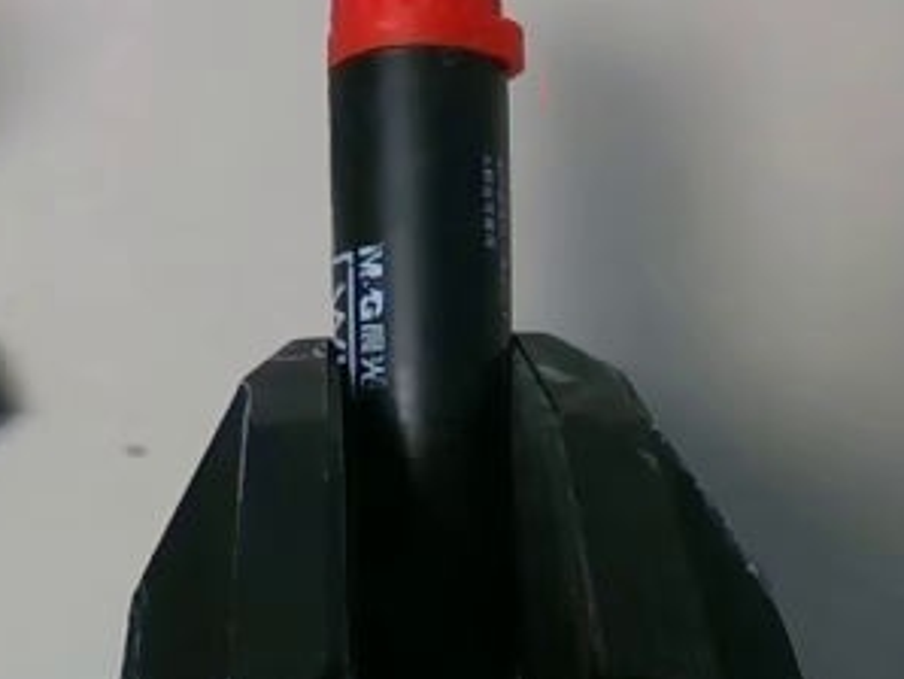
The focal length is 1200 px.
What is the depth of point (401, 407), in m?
0.111
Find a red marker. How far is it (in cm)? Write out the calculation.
Position in the image: (420, 43)
Opposite edges: (335, 322), (508, 322)
Apparent size = 508 - 335 = 173 px
True size ≈ 1.7 cm
Distance from the camera = focal length × true size / apparent size = 1200 × 1.7 / 173 = 11.8 cm
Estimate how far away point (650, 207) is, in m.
0.176
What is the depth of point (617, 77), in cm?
18.4
